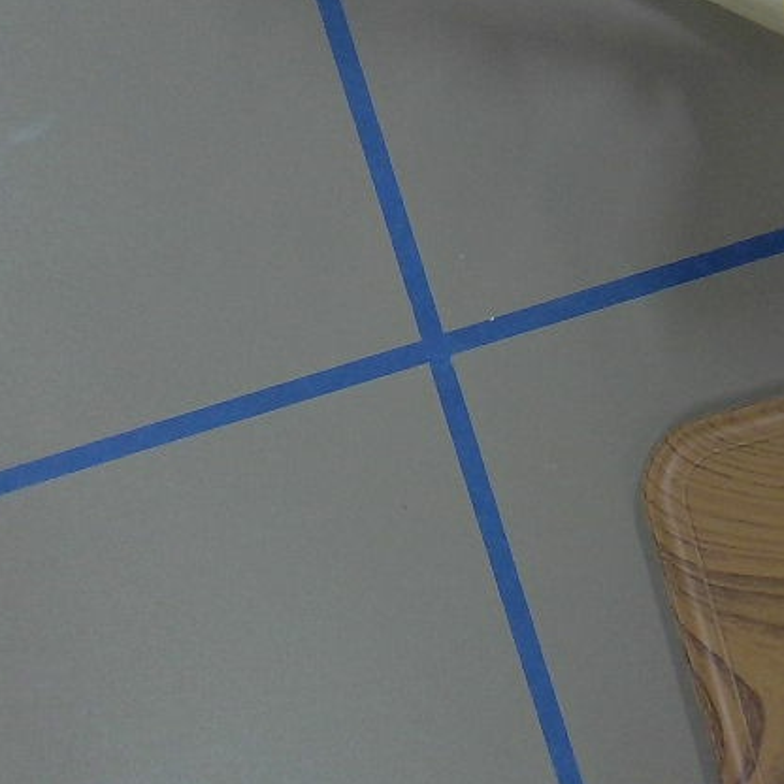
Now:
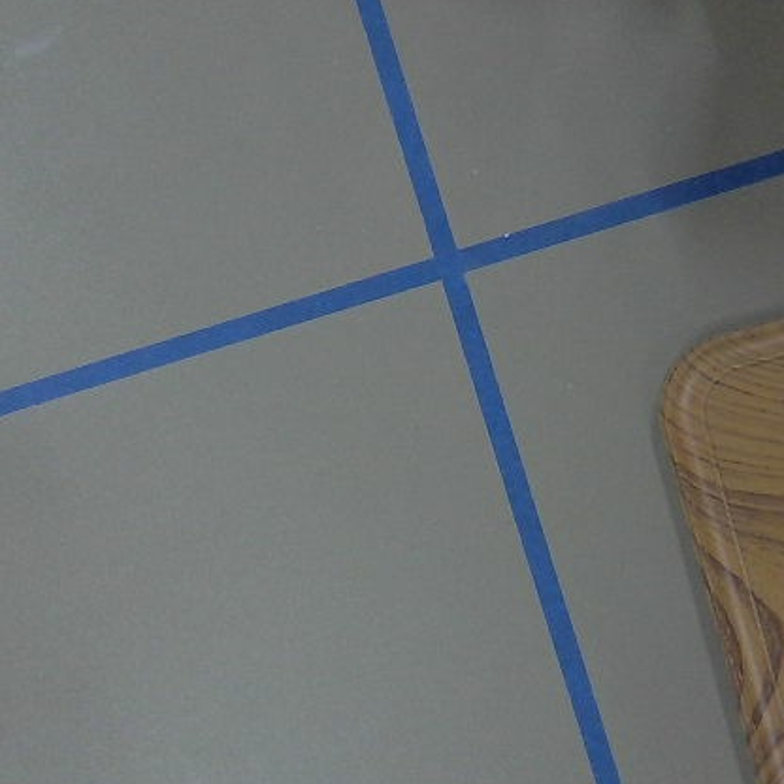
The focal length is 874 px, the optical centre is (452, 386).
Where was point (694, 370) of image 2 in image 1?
[675, 453]
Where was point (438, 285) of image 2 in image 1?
[425, 367]
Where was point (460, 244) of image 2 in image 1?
[446, 327]
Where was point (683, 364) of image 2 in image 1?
[664, 447]
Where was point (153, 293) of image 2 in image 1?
[145, 375]
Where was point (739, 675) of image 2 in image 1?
[721, 751]
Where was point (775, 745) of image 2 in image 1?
out of view
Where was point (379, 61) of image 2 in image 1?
[367, 148]
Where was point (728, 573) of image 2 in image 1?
[709, 653]
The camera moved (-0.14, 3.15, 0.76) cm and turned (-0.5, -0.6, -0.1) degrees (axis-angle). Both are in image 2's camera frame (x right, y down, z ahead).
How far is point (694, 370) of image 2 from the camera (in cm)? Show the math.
Same point in image 1: (675, 453)
Lens distortion: small
With the camera's turn undone = (675, 453) rotated by (0.5, 0.6, 0.1) degrees = (685, 446)
Parallax in y = 446 - 370 = 76 px
Pixels from centre = 446 - 386 = 60 px
Depth = (focal length * move down - pixels from centre * move ahead) / parallax = (874 * 3.15 - 60 * 0.76) / 76 = (2753.1 - 45.6) / 76 = 2707.5 / 76 = 35.6 cm
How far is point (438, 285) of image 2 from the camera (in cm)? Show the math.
Same point in image 1: (425, 367)
Lens distortion: small
With the camera's turn undone = (425, 367) rotated by (0.5, 0.6, 0.1) degrees = (434, 359)
Parallax in y = 359 - 285 = 74 px
Pixels from centre = 359 - 386 = -27 px
Depth = (focal length * move down - pixels from centre * move ahead) / parallax = (874 * 3.15 - (-27) * 0.76) / 74 = (2753.1 - (-20.52)) / 74 = 2773.62 / 74 = 37.5 cm
